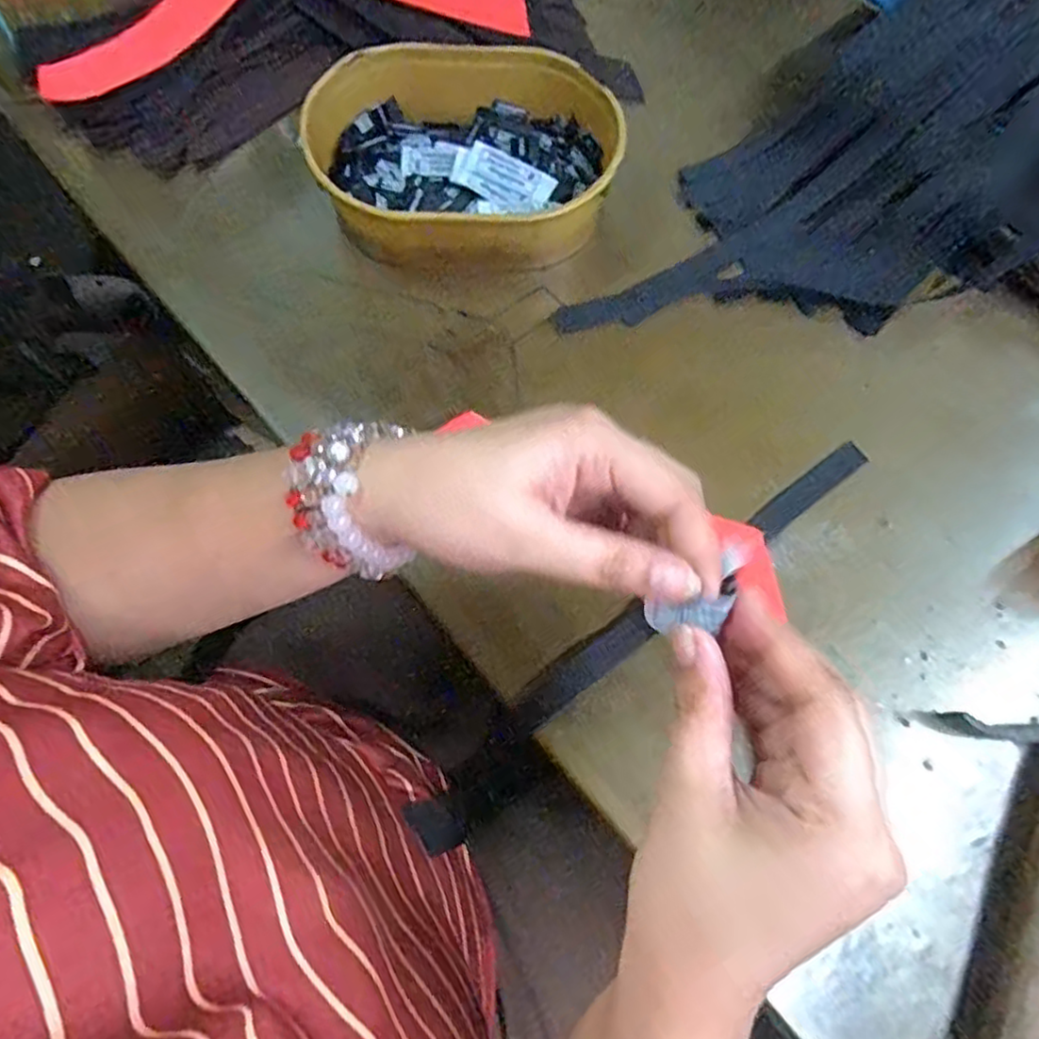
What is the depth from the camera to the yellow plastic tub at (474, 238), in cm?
42.7
